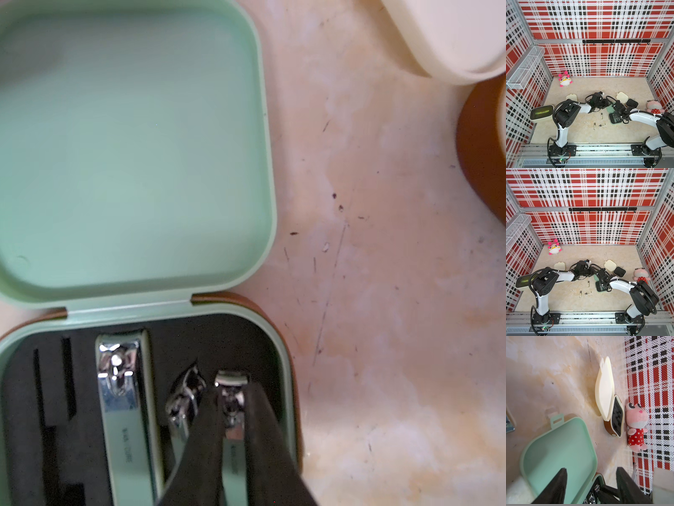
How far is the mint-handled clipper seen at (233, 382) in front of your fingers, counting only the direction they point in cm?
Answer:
~1.2cm
